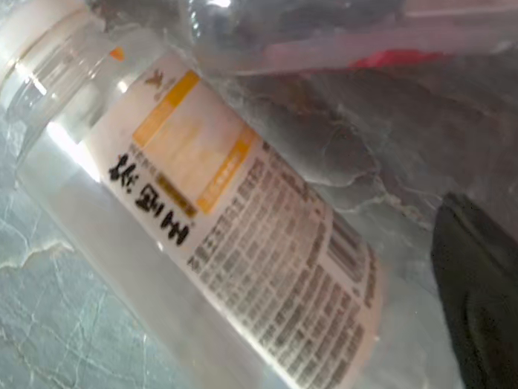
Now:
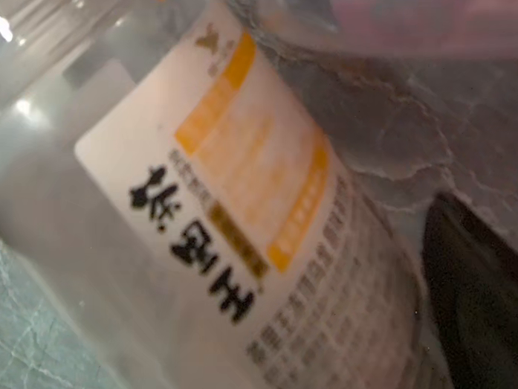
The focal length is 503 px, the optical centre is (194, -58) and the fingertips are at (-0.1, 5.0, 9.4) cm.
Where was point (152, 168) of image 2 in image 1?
[119, 156]
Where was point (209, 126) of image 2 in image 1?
[154, 129]
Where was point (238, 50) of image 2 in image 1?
[178, 85]
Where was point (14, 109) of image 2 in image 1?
[43, 135]
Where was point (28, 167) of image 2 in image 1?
[51, 167]
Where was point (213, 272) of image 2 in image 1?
[162, 215]
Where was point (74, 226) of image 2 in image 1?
[81, 194]
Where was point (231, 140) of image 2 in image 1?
[170, 137]
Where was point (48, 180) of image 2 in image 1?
[63, 173]
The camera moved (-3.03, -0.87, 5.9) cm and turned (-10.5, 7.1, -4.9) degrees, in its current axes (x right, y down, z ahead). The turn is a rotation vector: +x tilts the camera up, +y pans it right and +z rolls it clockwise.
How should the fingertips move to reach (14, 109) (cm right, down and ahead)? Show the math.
Same point in image 1: (43, 135)
Lens distortion: small, but non-square pixels can throw off triangulation
Depth ~ 7.9 cm
Right of the camera = (x - centre x) * depth / focal length = (14 - 194) * 7.9 / 503 = -2.8 cm
Down from the camera = (y - centre y) * depth / focal length = (109 - (-58)) * 7.9 / 503 = 2.6 cm
Offset = (right, down, depth) - fingertips = (-2.8, 2.6, 7.9) - (-0.1, 5.0, 9.4) = (-2.7, -2.4, -1.5) cm
If I closed now, would that point be between the fingertips? no
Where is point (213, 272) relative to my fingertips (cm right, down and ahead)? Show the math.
Same point in image 1: (162, 215)
Lens distortion: small
Corrected for the turn = (162, 215) rotated by (10.5, -7.1, 4.9) degrees = (85, 103)
Shift in y = 103 - 272 = -169 px
Pixels from centre = 103 - (-58) = 161 px
Depth = (focal length * move down - pixels from centre * move ahead) / shift = (503 * (-0.87) - 161 * 5.9) / (-169) = (-437.61 - 949.9) / (-169) = -1387.51 / (-169) = 8.2 cm
Right of the camera ~ 0.3 cm
Down from the camera ~ 5.1 cm
Offset = (right, down, depth) - fingertips = (0.3, 5.1, 8.2) - (-0.1, 5.0, 9.4) = (0.4, 0.1, -1.2) cm
If I closed now, would that point be between the fingertips? yes
